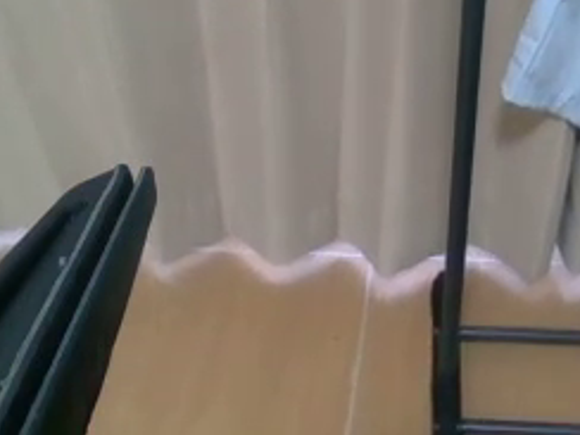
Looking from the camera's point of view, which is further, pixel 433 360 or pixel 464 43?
pixel 433 360

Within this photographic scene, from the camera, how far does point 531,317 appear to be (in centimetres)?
111.4

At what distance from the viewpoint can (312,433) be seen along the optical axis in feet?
3.273

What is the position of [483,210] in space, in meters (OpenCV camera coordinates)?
(0.293, -0.011, 1.151)

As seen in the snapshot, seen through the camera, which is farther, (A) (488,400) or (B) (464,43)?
(A) (488,400)

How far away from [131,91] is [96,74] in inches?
2.10

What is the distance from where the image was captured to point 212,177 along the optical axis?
4.016 ft

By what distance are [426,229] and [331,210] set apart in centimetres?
15.3

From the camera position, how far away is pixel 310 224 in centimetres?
121.4

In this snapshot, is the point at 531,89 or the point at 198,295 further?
the point at 198,295

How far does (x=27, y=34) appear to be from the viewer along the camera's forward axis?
1.079 meters

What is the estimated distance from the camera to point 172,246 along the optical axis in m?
1.274

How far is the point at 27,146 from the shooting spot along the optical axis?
120.7 centimetres

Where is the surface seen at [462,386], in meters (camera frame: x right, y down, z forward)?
(0.232, 0.226, 1.026)

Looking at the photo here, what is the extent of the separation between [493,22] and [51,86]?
2.006 feet

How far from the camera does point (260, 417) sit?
1028 mm

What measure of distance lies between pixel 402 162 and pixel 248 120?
0.225 metres

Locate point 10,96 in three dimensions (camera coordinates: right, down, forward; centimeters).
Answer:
(-39.0, -17.1, 115.0)

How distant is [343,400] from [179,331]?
0.904 ft

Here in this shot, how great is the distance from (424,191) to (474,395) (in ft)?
0.969

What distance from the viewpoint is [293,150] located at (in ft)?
3.659
